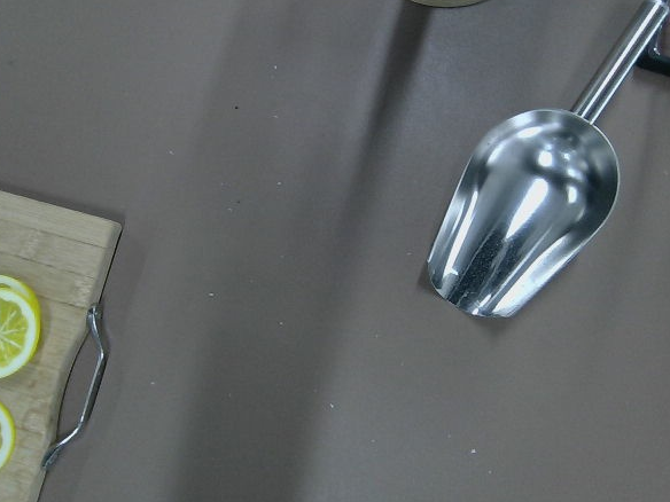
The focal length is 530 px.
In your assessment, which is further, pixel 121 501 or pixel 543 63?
pixel 543 63

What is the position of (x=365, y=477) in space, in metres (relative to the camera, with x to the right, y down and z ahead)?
(0.021, 0.158, 0.372)

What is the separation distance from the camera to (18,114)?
40.7cm

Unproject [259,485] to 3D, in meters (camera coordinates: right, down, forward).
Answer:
(-0.053, 0.164, 0.373)

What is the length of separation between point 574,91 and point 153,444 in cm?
40.3

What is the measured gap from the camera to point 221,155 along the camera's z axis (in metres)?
0.40

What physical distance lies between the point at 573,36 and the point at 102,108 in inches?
14.34

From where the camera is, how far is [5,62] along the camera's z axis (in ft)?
1.35

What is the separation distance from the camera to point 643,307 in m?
0.38

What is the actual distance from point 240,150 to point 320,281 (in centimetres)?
11.6

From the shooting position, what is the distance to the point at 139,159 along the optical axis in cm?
40.1

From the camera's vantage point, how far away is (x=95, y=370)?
14.93 inches

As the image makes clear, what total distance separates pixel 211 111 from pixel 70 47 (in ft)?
0.41

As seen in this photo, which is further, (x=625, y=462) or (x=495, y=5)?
(x=495, y=5)

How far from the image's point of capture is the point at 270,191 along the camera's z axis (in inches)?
15.57

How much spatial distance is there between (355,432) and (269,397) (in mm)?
66

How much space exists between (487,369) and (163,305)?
23.8 centimetres

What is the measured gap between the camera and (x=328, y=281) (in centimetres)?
38.7

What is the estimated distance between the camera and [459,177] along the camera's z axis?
1.291ft

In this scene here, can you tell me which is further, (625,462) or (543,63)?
(543,63)

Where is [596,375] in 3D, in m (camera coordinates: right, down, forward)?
(0.184, 0.088, 0.375)
